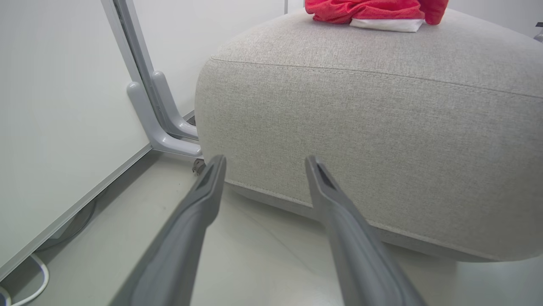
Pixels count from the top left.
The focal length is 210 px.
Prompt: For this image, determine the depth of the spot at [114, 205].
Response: 19.5 in.

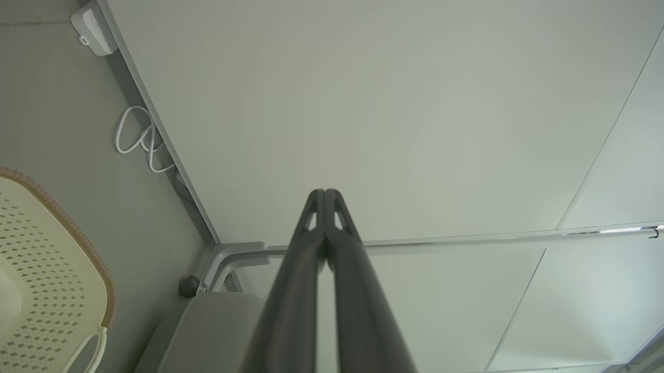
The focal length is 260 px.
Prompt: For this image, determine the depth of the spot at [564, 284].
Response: 36.6 in.

